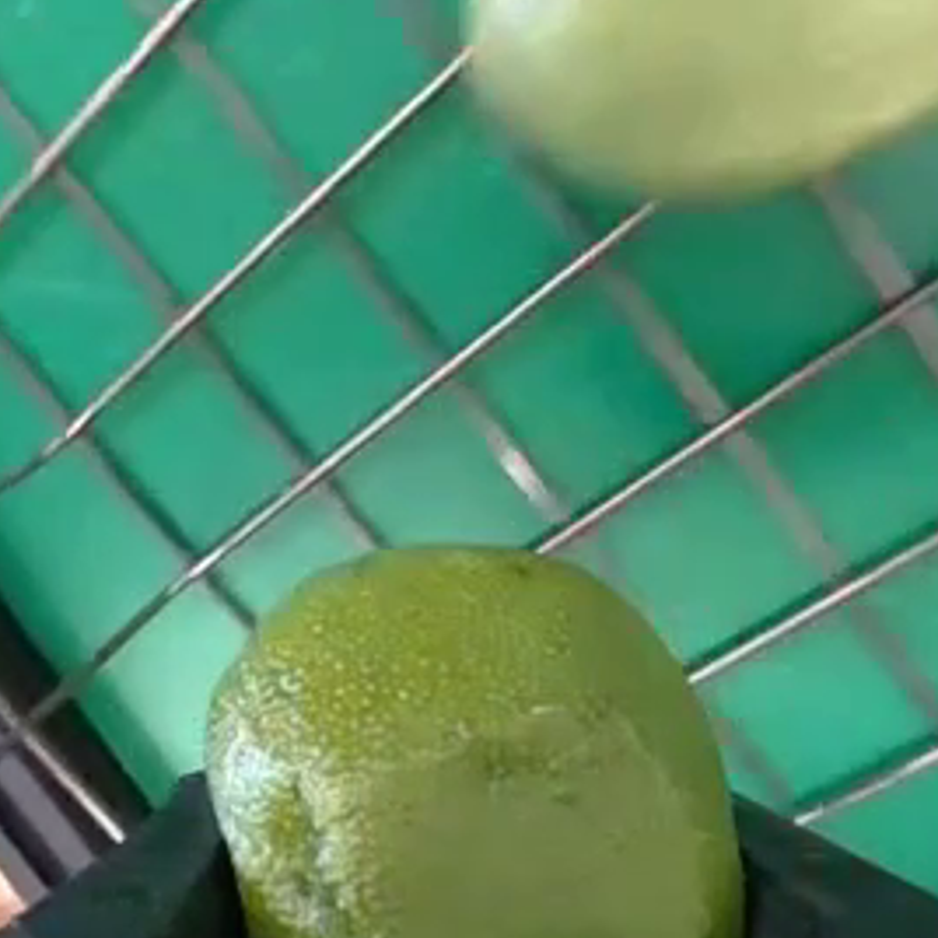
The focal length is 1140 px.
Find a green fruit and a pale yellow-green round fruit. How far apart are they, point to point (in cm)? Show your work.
Green fruit: at (467, 778), depth ≈ 8.2 cm
Pale yellow-green round fruit: at (691, 92), depth ≈ 10.1 cm
Offset across the image ≈ 6.3 cm
Depth offset = 10.1 − 8.2 = 1.9 cm
Straight-line distance = √(offset across the image² + depth offset²) = √(6.3² + 1.9²) = 6.6 cm
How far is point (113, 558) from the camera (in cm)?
19.2
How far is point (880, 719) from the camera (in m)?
0.17
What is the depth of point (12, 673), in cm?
20.1
